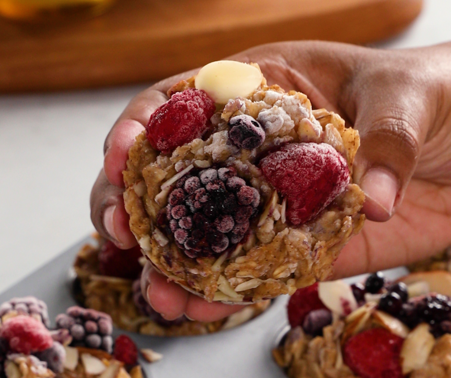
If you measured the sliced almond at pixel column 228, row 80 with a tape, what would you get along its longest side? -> Roughly 0.8 inches.
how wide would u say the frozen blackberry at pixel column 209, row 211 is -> Around 1.0 inches, I'd say.
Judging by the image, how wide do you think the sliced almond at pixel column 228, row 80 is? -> 0.5 inches
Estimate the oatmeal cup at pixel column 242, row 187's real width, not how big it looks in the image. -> 2.6 inches, roughly.
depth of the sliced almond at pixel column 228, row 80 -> Its depth is about 10.8 inches.
